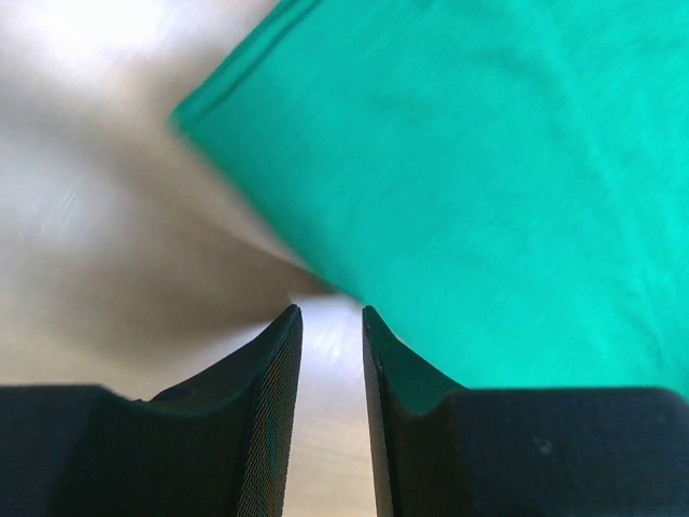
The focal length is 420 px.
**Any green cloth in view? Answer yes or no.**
Yes

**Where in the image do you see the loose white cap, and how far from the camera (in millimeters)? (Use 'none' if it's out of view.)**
none

